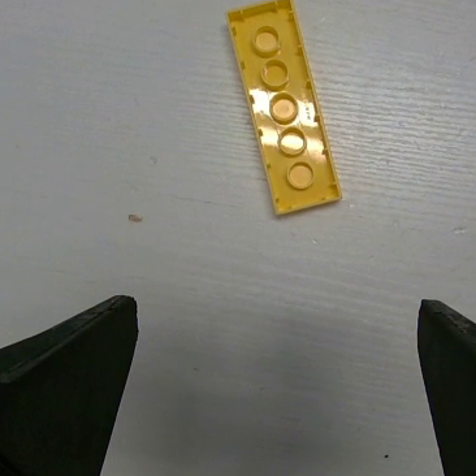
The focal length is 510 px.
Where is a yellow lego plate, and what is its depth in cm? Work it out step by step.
Position in the image: (267, 37)
Edge pixels: (258, 3), (309, 205)
Apparent size = sqrt((309 - 258)^2 + (205 - 3)^2) = 208 px
True size ≈ 9.4 cm
Distance from the camera = focal length * true size / apparent size = 510 * 9.4 / 208 = 23.0 cm
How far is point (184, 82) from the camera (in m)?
0.244
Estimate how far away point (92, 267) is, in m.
0.249
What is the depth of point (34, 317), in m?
0.250
